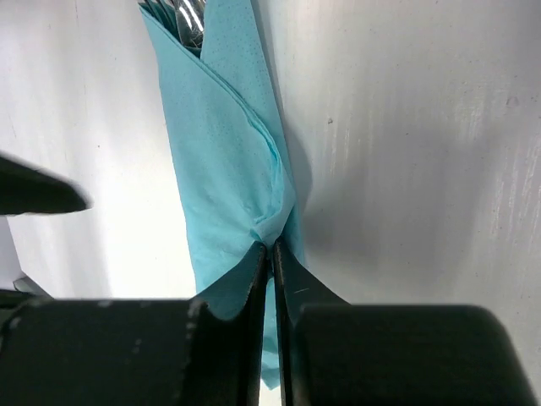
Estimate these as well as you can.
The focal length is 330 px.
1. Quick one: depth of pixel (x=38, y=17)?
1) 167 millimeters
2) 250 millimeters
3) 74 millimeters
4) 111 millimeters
2
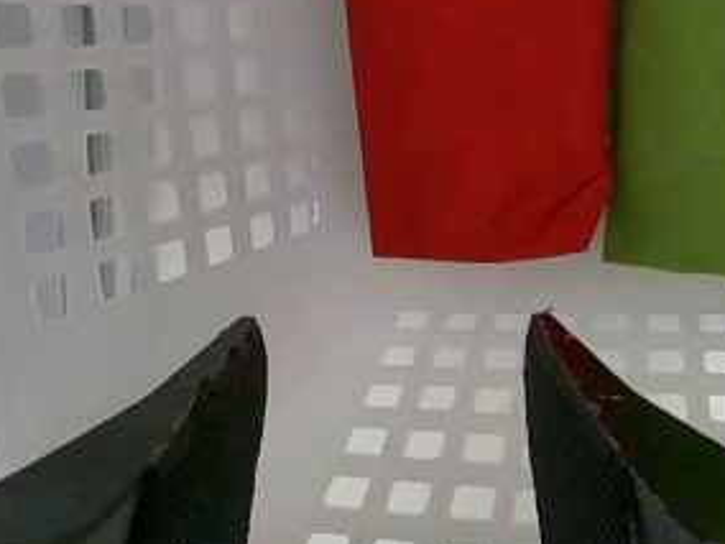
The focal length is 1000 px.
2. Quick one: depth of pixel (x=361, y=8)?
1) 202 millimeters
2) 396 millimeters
1
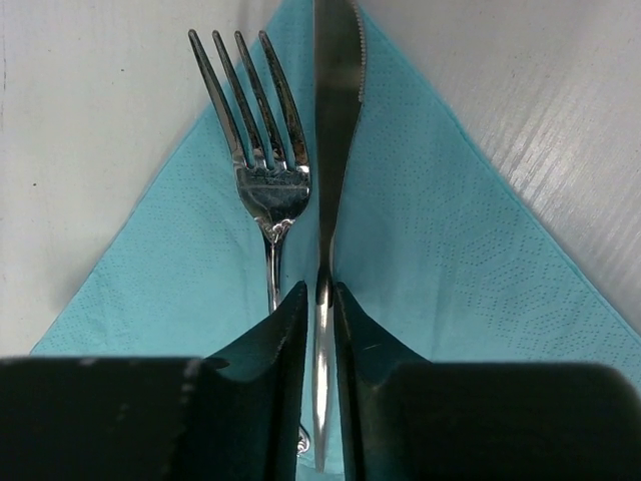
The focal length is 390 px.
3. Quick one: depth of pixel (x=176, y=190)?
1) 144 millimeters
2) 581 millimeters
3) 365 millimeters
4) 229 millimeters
1
